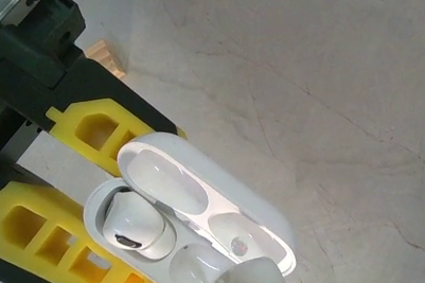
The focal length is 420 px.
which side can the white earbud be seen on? Left.
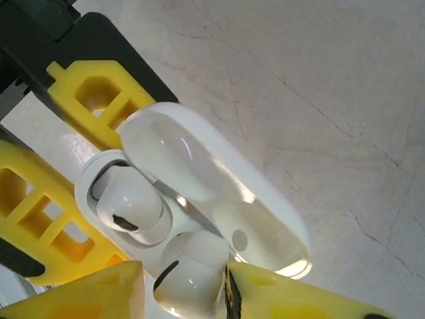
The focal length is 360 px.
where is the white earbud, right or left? Left.
